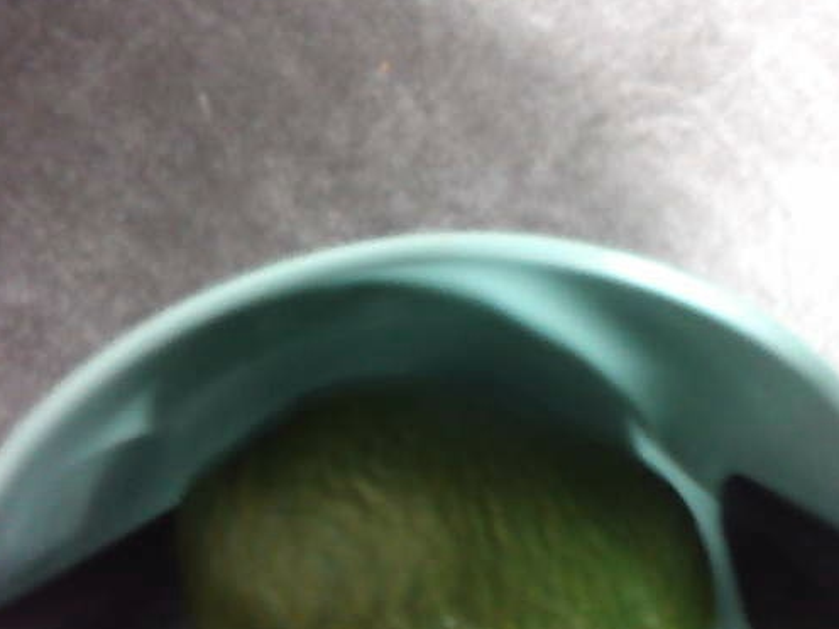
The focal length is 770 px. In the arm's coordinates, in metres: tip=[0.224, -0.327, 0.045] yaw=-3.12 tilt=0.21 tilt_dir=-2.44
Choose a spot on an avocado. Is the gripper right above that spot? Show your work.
Avocado: pixel (440, 560)
Spot straight below the gripper: (485, 501)
Gap right in the image ≈ -0.011 m
Gap up in the image ≈ 0.007 m (measured parallel to the ground, though from here the point appears below the landing spot)
Image right, in the arm's axes = (cos(yaw), sin(yaw)) = (cos(-3.12), sin(-3.12)) = (-1.000, -0.022)
Image up, in the arm's axes = (-sin(yaw), cos(yaw)) = (0.022, -1.000)
Move = gap right * image right + gap up * image up = -0.011 * (-1.000, -0.022) + 0.007 * (0.022, -1.000) = (0.011, -0.007) m
Target = tip + move = (0.224, -0.327) + (0.011, -0.007) = (0.235, -0.334) m
Distance to move = sqrt(0.011^2 + (-0.007)^2) = 0.013 m
Lined up (within 0.02 m)? 0.013 < 0.02, so yes
